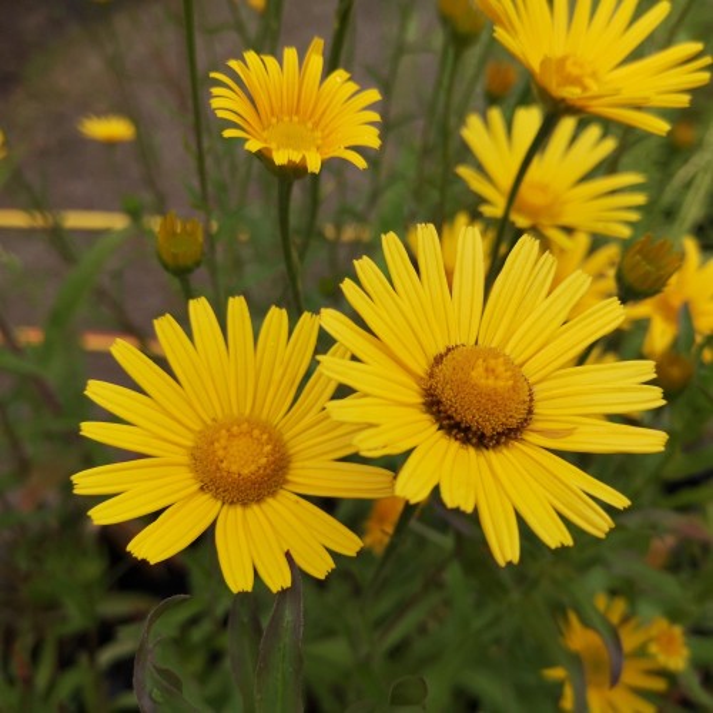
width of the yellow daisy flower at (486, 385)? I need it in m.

I'd say 0.048m.

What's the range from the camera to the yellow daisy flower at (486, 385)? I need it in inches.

The yellow daisy flower at (486, 385) sits about 6.2in away.

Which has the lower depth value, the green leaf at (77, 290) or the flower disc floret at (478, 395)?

The flower disc floret, it seems.

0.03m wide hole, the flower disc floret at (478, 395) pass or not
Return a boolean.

True

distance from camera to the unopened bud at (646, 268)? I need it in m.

I'd estimate 0.186m.

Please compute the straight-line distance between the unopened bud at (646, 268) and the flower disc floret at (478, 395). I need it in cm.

I'd say 4.5cm.

